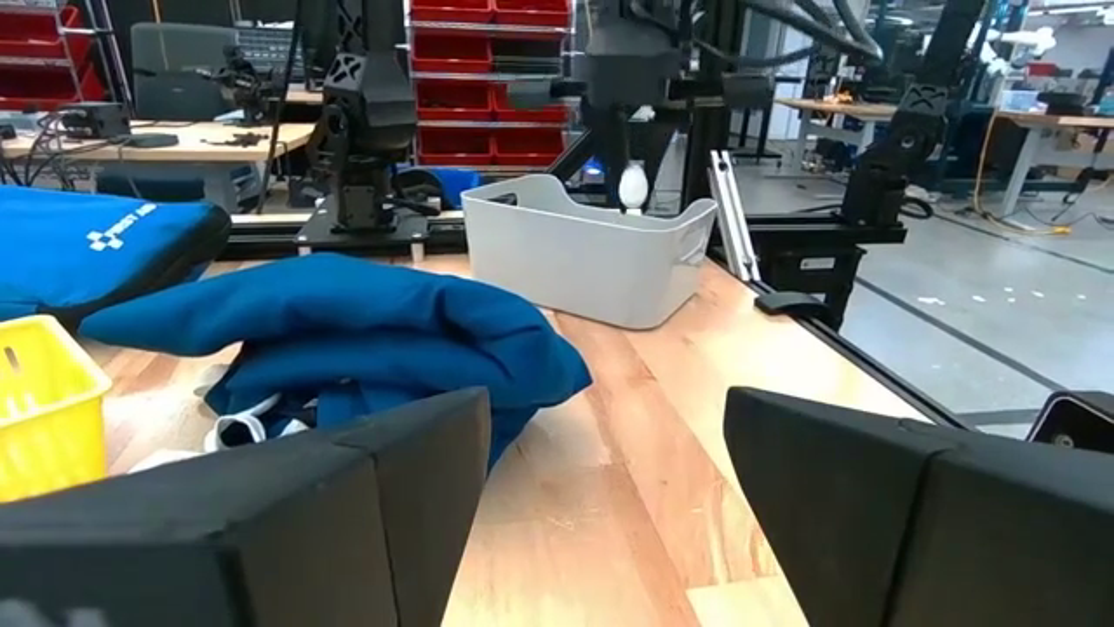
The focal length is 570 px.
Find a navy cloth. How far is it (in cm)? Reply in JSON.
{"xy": [369, 337], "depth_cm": 23.8}
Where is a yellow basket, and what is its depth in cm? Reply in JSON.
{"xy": [56, 384], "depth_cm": 28.3}
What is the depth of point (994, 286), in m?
2.84
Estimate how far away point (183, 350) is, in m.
0.26
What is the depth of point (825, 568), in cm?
8.0
